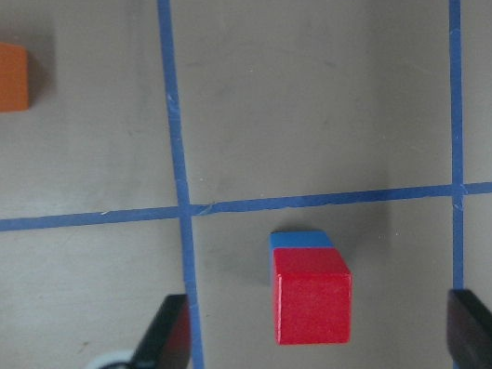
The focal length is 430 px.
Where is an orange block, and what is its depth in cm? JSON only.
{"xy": [6, 59], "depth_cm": 30.8}
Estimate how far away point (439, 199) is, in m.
0.379
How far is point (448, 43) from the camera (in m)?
0.363
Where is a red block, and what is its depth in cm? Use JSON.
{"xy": [312, 276], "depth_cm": 27.0}
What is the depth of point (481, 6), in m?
0.362
